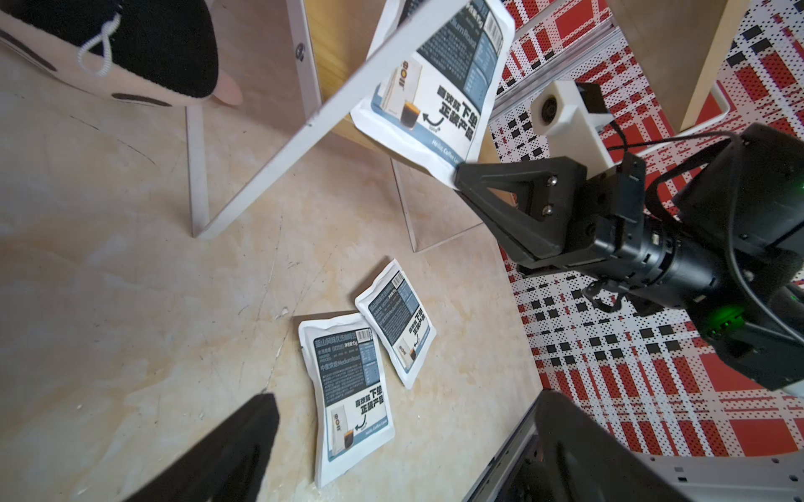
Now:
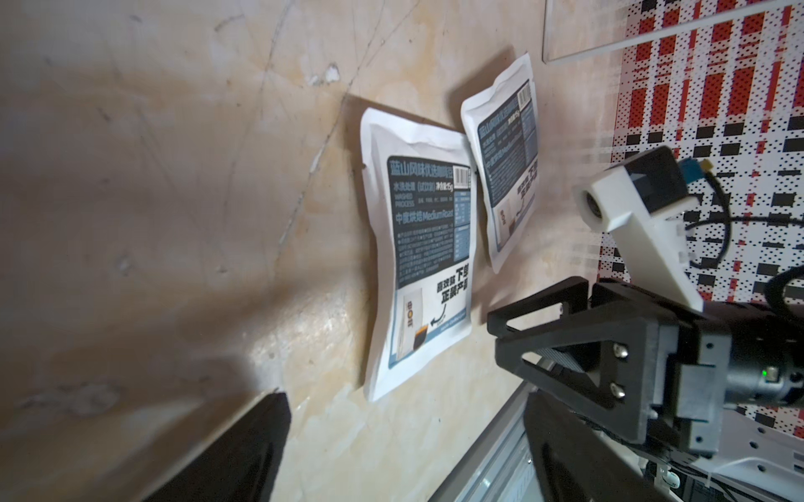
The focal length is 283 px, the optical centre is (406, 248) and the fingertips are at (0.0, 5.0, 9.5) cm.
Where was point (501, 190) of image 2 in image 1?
[395, 334]
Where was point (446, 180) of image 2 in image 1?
[351, 340]
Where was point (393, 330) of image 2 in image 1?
[327, 434]
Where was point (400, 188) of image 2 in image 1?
[321, 352]
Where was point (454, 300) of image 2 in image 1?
[373, 411]
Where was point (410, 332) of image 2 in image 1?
[339, 434]
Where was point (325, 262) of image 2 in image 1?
[286, 400]
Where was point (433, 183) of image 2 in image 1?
[342, 344]
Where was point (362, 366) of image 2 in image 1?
[313, 465]
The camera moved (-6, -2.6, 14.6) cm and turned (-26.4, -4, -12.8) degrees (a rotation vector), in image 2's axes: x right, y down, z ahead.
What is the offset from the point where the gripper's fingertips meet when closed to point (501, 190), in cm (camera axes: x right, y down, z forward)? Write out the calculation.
Match in image 1: (395, 334)
Lens distortion: small
With the camera's turn undone = (395, 334) rotated by (26.4, 4, 12.8) degrees = (411, 199)
Parallax in x = 411 - 501 = -90 px
Pixels from centre = 411 - 406 = 5 px
Depth = (focal length × move right - pixels from centre × move ahead) / parallax = (283 × (-6) - 5 × 14.6) / (-90) = (-1698 - 73) / (-90) = -1771 / (-90) = 19.7 cm
Right of the camera ≈ 6.7 cm
Down from the camera ≈ -3.8 cm
Offset = (right, down, depth) - fingertips = (6.7, -3.8, 19.7) - (0.0, 5.0, 9.5) = (6.7, -8.8, 10.2) cm
Between the fingers? no
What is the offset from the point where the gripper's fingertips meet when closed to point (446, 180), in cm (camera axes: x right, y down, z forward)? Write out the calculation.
Match in image 1: (351, 340)
Lens distortion: small
With the camera's turn undone = (351, 340) rotated by (26.4, 4, 12.8) degrees = (369, 195)
Parallax in x = 369 - 446 = -77 px
Pixels from centre = 369 - 406 = -37 px
Depth = (focal length × move right - pixels from centre × move ahead) / parallax = (283 × (-6) - (-37) × 14.6) / (-77) = (-1698 - (-540.2)) / (-77) = -1157.8 / (-77) = 15.0 cm
Right of the camera ≈ 2.2 cm
Down from the camera ≈ -3.4 cm
Offset = (right, down, depth) - fingertips = (2.2, -3.4, 15.0) - (0.0, 5.0, 9.5) = (2.2, -8.4, 5.5) cm
Between the fingers? no
